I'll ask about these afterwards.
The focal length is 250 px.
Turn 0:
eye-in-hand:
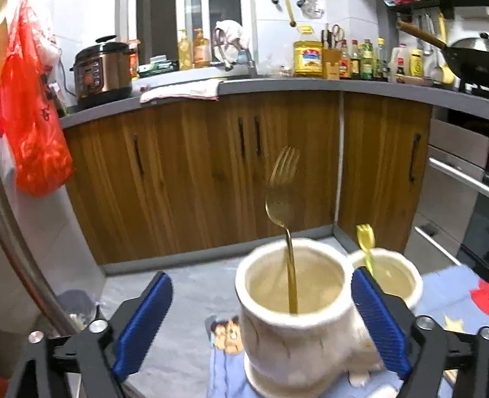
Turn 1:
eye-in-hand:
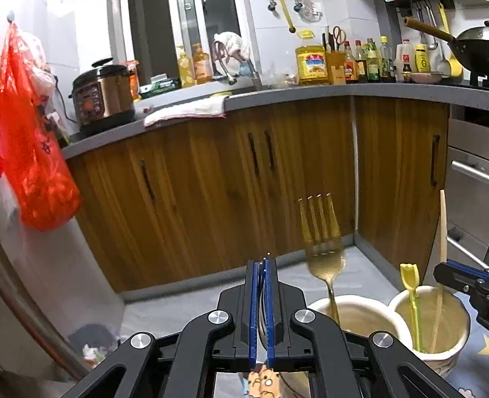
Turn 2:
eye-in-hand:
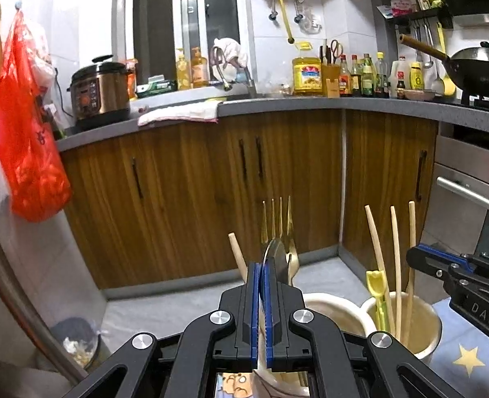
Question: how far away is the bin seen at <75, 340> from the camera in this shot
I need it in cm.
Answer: about 58.6 centimetres

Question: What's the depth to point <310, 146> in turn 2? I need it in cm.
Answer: about 96.7 centimetres

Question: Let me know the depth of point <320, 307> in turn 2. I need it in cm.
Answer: about 16.7 centimetres

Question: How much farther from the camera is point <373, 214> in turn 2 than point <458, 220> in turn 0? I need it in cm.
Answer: 39.4 centimetres

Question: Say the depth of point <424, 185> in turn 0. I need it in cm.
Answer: about 58.9 centimetres

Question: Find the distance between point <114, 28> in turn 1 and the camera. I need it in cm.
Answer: about 110.2 centimetres

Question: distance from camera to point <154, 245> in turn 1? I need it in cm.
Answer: about 98.5 centimetres

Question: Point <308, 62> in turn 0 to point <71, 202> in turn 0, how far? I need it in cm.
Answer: about 135.7 centimetres

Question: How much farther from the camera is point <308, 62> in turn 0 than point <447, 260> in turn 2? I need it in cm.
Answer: 105.3 centimetres

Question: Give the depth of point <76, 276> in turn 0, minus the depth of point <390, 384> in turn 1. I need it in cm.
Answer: 78.9 centimetres

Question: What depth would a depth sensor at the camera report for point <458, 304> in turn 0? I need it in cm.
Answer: about 24.2 centimetres

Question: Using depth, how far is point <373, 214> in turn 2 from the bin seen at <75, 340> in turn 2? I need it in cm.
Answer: about 116.1 centimetres

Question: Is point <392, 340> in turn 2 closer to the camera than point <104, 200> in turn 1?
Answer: yes

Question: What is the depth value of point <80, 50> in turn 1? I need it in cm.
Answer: about 95.7 centimetres

